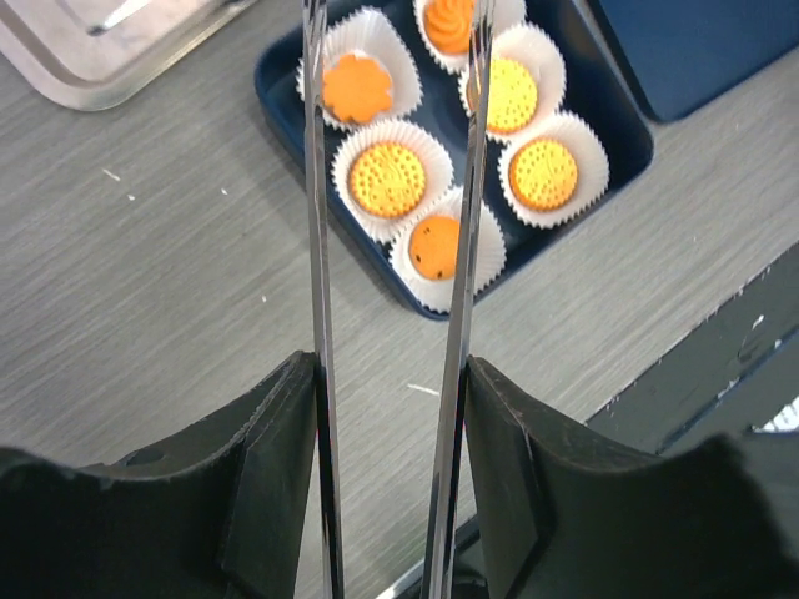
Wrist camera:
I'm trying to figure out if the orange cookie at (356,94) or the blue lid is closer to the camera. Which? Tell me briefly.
the orange cookie
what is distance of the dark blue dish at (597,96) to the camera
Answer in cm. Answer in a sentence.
The camera is 31.4 cm from the dark blue dish at (597,96).
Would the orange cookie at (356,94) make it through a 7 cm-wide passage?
Yes.
